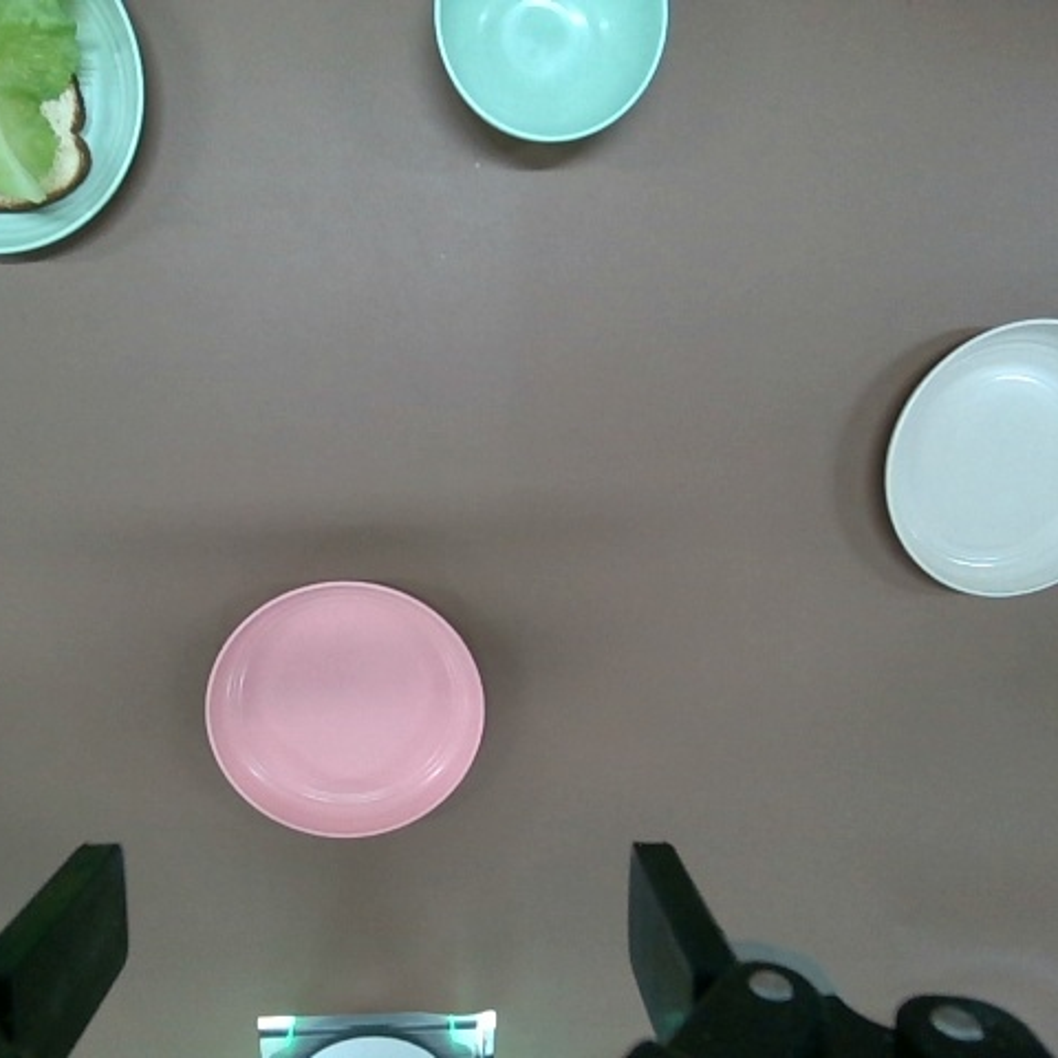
[request] To be centred horizontally in the shot, must the pink plate at pixel column 347, row 715 move to the right or to the left?
[reply] Right
[request] In camera terms, the target is the light blue plate at pixel column 552, row 71: what left/right, up/down and forward/back move should the pink plate at pixel column 347, row 715 make to get there? Answer in centimeters.
[reply] 13.8 centimetres right, 42.1 centimetres up and 10.8 centimetres back
[request] Quick check: is the pink plate at pixel column 347, row 715 more than 9.1 centimetres wide?
[reply] Yep
